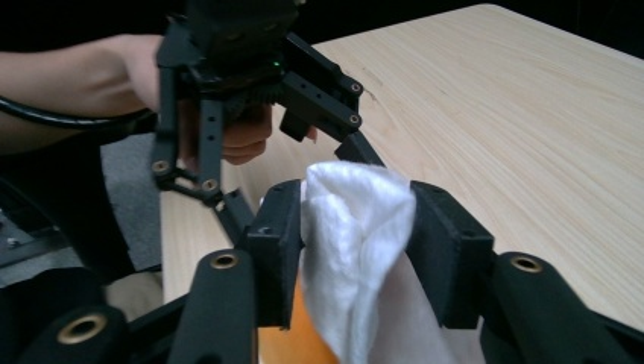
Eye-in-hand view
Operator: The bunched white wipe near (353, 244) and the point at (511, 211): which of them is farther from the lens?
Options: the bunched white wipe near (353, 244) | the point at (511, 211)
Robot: the point at (511, 211)
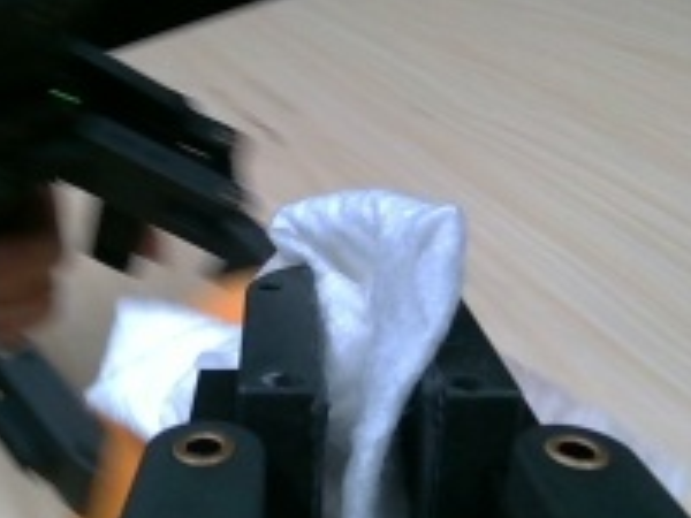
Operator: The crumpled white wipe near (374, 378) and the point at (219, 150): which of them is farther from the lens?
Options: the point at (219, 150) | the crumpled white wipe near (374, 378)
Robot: the point at (219, 150)
